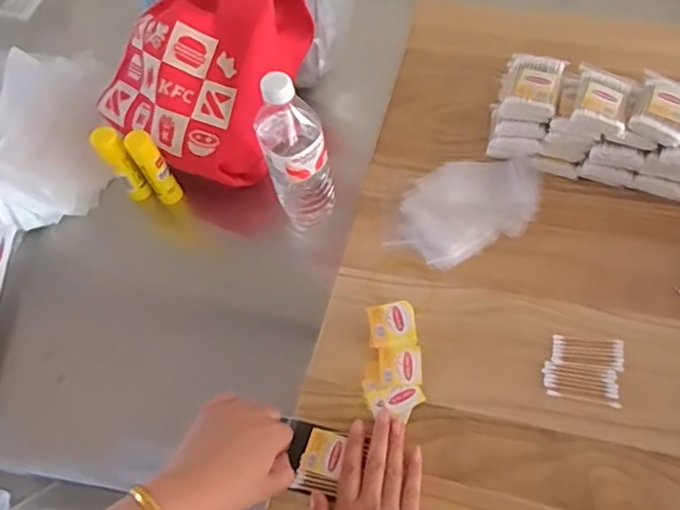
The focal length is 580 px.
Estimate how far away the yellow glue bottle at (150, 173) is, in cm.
71.9
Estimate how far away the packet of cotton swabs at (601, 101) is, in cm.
64.2
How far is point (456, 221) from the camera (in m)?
0.678
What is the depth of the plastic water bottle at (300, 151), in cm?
65.0
